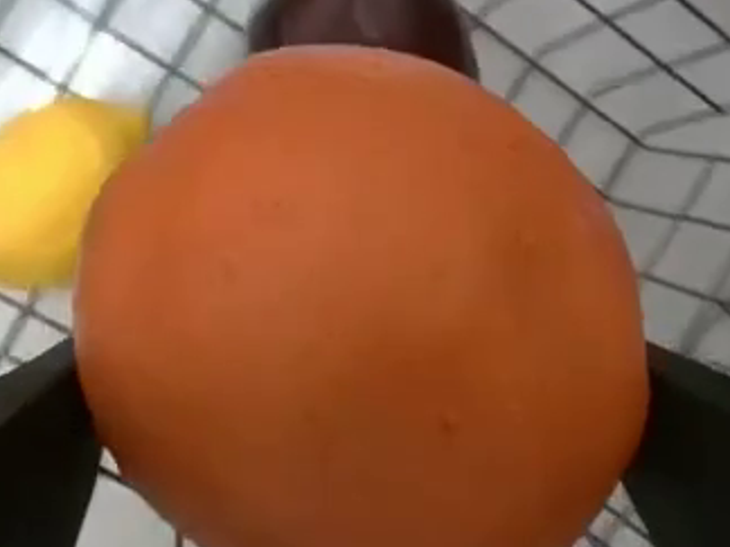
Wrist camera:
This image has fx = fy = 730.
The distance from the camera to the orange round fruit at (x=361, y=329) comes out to 7.1 centimeters.
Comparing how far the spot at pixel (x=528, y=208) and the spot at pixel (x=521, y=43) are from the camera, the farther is the spot at pixel (x=521, y=43).
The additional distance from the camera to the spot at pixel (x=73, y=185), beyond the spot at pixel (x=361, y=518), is 12.7 centimeters.
